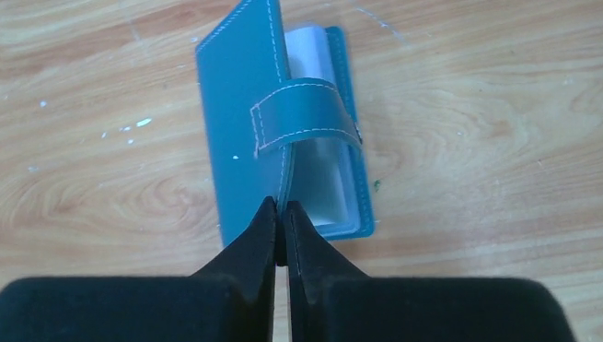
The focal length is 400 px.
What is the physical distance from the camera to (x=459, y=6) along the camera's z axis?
0.627 ft

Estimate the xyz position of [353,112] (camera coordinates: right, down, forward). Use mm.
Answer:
(25, -29, 196)

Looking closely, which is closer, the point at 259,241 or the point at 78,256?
the point at 259,241

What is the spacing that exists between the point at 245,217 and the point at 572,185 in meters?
0.146

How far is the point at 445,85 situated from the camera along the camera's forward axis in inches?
7.54

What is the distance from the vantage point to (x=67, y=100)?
230mm

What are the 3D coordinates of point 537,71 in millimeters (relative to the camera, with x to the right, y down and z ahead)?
(108, -46, 184)

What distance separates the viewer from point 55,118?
0.231 meters

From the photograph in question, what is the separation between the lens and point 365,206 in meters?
0.184

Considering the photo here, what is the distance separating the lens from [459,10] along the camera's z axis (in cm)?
19.1

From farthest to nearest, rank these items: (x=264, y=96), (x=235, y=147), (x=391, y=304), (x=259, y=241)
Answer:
(x=235, y=147) > (x=264, y=96) > (x=259, y=241) > (x=391, y=304)

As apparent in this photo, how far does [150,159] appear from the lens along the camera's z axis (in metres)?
0.219

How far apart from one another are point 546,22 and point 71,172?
0.262m

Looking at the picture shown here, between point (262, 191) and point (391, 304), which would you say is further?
point (262, 191)

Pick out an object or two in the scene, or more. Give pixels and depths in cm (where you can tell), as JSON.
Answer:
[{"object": "teal-blue card holder", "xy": [239, 111], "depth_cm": 16.0}, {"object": "greyish clear pockets", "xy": [322, 175]}]

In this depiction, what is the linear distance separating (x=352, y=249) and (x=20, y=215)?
199 mm

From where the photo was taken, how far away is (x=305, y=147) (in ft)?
0.547

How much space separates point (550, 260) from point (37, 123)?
0.285 meters
